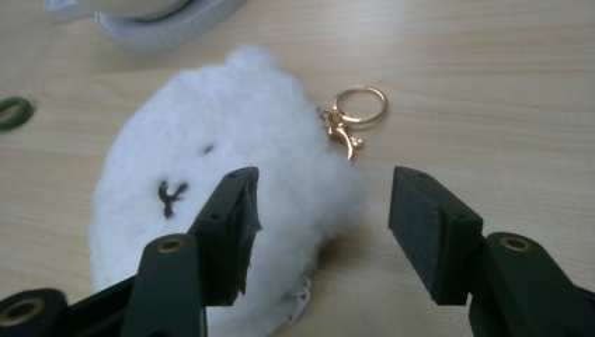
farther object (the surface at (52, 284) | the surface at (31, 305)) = the surface at (52, 284)
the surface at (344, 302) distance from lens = 130 mm
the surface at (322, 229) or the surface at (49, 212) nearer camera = the surface at (322, 229)
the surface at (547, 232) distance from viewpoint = 123 mm
